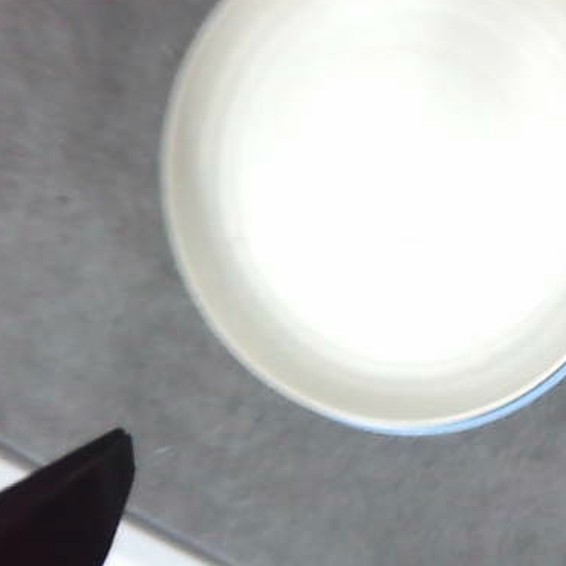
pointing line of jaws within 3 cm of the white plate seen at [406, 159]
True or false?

True

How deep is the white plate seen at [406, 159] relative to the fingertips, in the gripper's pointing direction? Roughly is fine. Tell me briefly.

That'd be 20 cm.

